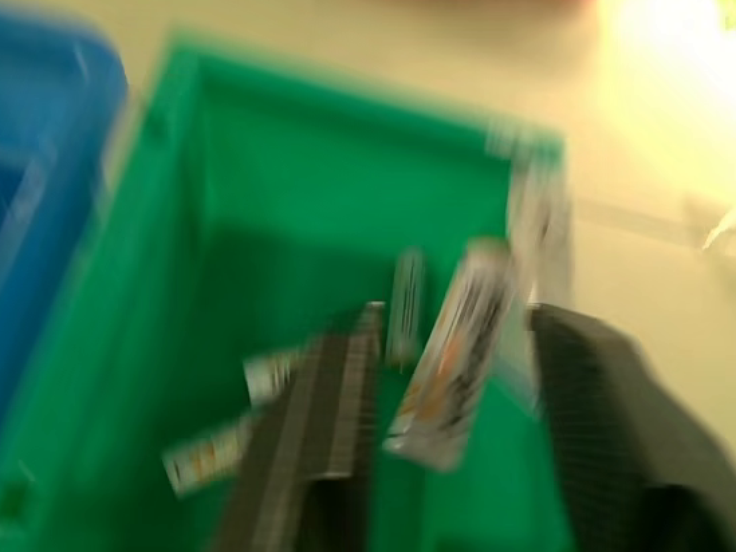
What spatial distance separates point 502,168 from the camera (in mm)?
191

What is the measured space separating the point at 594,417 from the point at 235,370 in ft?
0.52

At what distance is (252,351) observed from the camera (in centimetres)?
20.9

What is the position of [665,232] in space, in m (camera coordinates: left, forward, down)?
(-0.186, 0.326, -0.027)

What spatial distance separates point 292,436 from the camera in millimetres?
62

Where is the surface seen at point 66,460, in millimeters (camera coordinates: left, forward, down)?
(69, 120, 42)

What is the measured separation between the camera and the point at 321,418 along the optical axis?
63 mm

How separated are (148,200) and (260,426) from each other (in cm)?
10.4

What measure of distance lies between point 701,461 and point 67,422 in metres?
0.12

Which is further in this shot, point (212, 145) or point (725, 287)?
point (725, 287)

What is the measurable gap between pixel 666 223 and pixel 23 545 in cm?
35.4

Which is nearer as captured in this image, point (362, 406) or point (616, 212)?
point (362, 406)

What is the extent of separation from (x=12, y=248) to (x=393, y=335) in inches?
5.31

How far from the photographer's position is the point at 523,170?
0.19 m

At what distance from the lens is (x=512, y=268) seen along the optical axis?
0.539 ft

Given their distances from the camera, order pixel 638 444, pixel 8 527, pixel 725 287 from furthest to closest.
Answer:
pixel 725 287
pixel 8 527
pixel 638 444

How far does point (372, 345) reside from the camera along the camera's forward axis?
76 millimetres

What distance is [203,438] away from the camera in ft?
0.62

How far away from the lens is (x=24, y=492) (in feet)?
0.36

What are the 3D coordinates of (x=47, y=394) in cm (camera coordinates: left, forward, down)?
(7.1, 11.7, 2.6)

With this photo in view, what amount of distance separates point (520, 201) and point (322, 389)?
0.436 feet

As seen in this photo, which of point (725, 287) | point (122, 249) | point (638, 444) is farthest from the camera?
point (725, 287)

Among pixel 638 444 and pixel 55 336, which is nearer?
pixel 638 444
